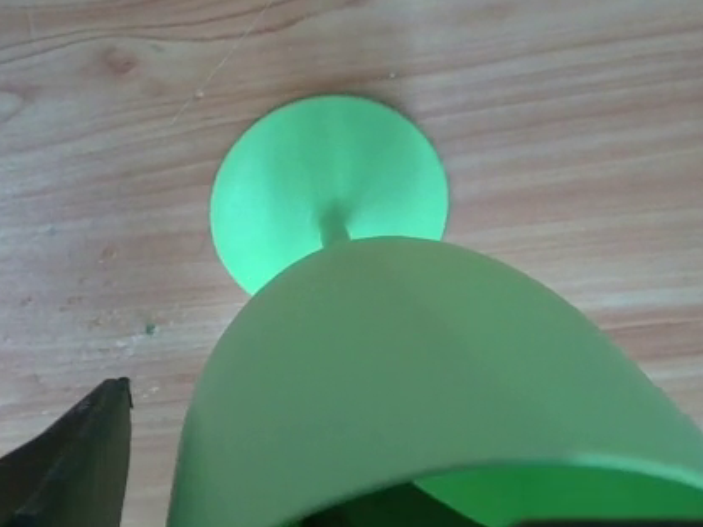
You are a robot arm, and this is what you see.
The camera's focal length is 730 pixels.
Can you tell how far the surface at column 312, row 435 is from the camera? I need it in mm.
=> Roughly 86 millimeters.
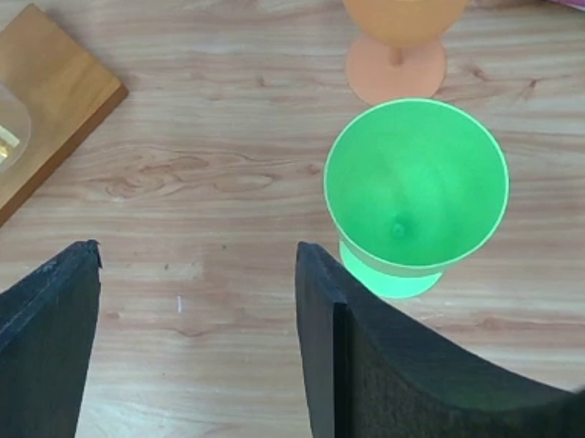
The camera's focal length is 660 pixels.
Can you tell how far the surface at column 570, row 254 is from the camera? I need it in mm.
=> Roughly 461 millimeters.
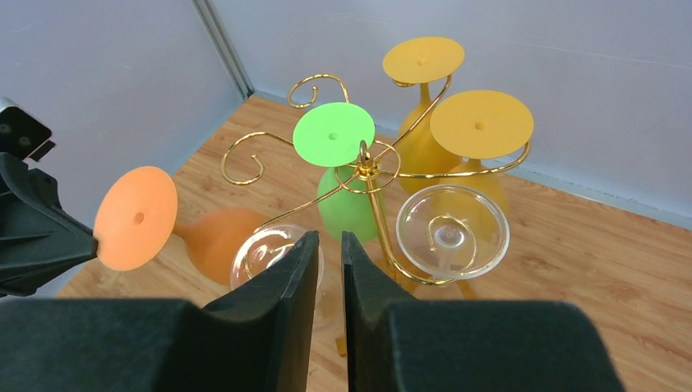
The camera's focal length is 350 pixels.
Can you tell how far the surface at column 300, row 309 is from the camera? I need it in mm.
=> Roughly 95 millimeters.
